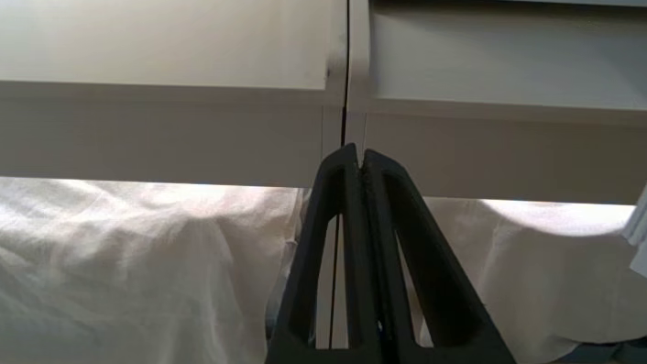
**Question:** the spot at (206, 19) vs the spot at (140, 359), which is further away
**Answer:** the spot at (140, 359)

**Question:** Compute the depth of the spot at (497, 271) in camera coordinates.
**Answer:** 0.735 m

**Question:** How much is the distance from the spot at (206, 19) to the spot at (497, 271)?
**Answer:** 0.455 m

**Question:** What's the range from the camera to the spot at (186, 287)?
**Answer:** 0.742 m

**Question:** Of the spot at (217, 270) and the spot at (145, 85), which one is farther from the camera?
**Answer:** the spot at (217, 270)

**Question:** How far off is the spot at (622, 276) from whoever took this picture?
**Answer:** 0.727 m

